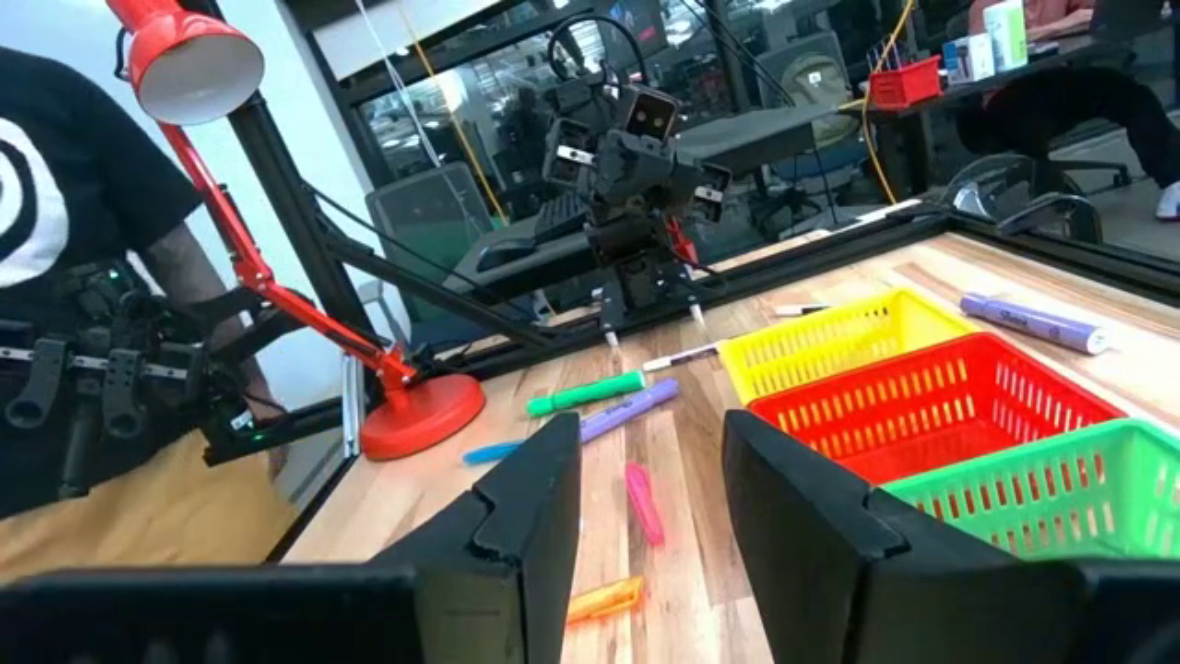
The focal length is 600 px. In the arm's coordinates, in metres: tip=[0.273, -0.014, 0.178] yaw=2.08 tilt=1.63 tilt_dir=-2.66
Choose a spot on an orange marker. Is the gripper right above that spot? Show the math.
Orange marker: pixel (613, 598)
Spot straight below the gripper: below the image
Gap right in the image ≈ -0.067 m
Gap up in the image ≈ 0.179 m
Image right, in the arm's axes = (cos(yaw), sin(yaw)) = (cos(2.08), sin(2.08)) = (-0.487, 0.873)
Image up, in the arm's axes = (-sin(yaw), cos(yaw)) = (-0.873, -0.487)
Move = gap right · image right + gap up · image up = -0.067 · (-0.487, 0.873) + 0.179 · (-0.873, -0.487) = (-0.124, -0.146) m
New position = tip + move = (0.273, -0.014) + (-0.124, -0.146) = (0.149, -0.160) m
Distance to move = √((-0.124)² + (-0.146)²) = 0.192 m
Lined up (within 0.02 m)? 0.192 ≥ 0.02, so no
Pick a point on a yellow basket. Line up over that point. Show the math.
Yellow basket: pixel (837, 340)
Spot straight below the gripper: below the image
Gap right in the image ≈ 0.136 m
Gap up in the image ≈ 0.350 m
Image right, in the arm's axes = (cos(yaw), sin(yaw)) = (cos(2.08), sin(2.08)) = (-0.487, 0.873)
Image up, in the arm's axes = (-sin(yaw), cos(yaw)) = (-0.873, -0.487)
Move = gap right · image right + gap up · image up = 0.136 · (-0.487, 0.873) + 0.350 · (-0.873, -0.487) = (-0.372, -0.052) m
New position = tip + move = (0.273, -0.014) + (-0.372, -0.052) = (-0.099, -0.066) m
Distance to move = √((-0.372)² + (-0.052)²) = 0.376 m
Lined up to begin with (within 0.02 m)? 0.376 ≥ 0.02, so no
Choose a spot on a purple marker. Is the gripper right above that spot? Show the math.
Purple marker: pixel (1075, 334)
Spot straight below the gripper: below the image
Gap right in the image ≈ 0.270 m
Gap up in the image ≈ 0.282 m
Image right, in the arm's axes = (cos(yaw), sin(yaw)) = (cos(2.08), sin(2.08)) = (-0.487, 0.873)
Image up, in the arm's axes = (-sin(yaw), cos(yaw)) = (-0.873, -0.487)
Move = gap right · image right + gap up · image up = 0.270 · (-0.487, 0.873) + 0.282 · (-0.873, -0.487) = (-0.378, 0.098) m
New position = tip + move = (0.273, -0.014) + (-0.378, 0.098) = (-0.105, 0.084) m
Distance to move = √((-0.378)² + 0.098²) = 0.390 m
Lined up (within 0.02 m)? 0.390 ≥ 0.02, so no
